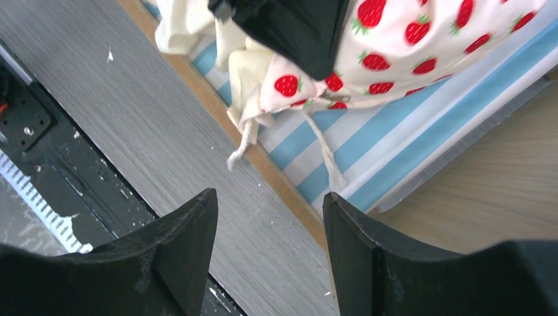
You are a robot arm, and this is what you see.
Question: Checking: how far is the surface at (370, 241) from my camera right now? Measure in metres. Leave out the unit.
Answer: 0.081

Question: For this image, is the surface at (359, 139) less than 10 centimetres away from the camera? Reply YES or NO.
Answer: NO.

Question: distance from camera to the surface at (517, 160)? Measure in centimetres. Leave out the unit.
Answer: 19.9

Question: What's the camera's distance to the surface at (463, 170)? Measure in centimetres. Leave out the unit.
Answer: 24.4

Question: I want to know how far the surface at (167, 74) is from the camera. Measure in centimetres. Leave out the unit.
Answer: 37.5

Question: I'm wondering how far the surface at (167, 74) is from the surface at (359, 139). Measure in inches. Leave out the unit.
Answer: 10.5

